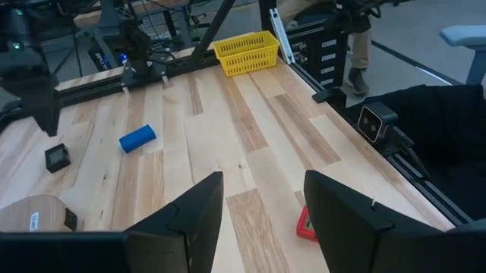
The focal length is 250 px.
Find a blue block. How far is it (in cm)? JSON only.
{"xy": [140, 136], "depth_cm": 46.4}
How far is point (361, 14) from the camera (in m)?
0.707
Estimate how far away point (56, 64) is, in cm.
338.9
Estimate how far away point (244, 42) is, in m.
0.669
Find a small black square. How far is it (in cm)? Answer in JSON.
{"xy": [58, 160], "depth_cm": 45.1}
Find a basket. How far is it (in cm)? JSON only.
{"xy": [247, 53], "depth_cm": 58.8}
